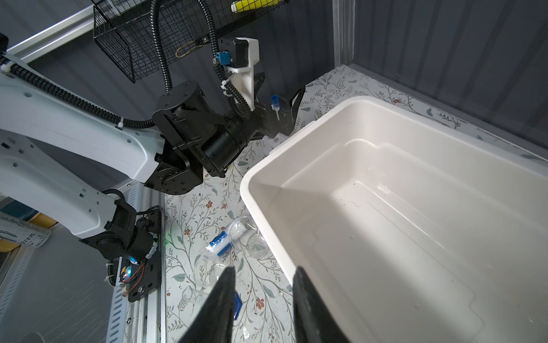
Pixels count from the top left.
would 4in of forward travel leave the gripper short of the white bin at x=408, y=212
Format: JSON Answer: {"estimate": true}
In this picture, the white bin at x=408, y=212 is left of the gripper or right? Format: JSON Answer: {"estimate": "right"}
